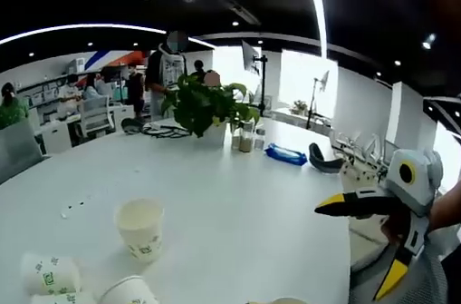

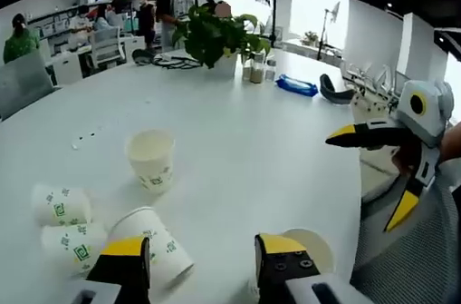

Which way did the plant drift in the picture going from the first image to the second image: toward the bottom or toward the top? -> Toward the top
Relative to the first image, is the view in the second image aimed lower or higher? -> Lower
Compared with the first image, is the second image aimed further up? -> No
